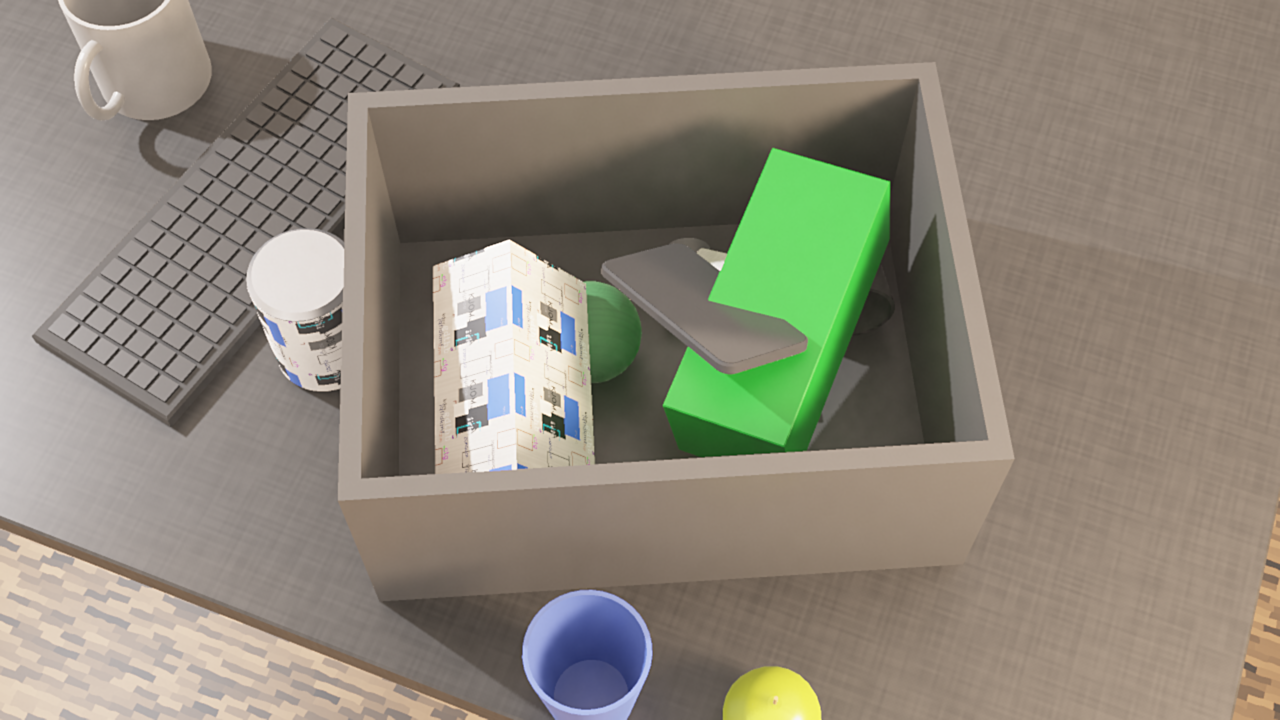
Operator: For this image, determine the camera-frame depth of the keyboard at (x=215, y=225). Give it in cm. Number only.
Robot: 120.3
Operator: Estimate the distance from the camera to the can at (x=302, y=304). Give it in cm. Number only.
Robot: 106.2
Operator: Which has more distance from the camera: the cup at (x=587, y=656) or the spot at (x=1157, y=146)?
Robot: spot at (x=1157, y=146)
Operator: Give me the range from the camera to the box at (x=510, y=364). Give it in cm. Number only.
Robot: 100.0
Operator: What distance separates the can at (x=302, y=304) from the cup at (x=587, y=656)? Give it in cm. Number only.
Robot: 30.2
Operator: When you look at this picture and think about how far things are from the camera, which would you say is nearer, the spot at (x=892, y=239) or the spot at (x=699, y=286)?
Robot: spot at (x=699, y=286)
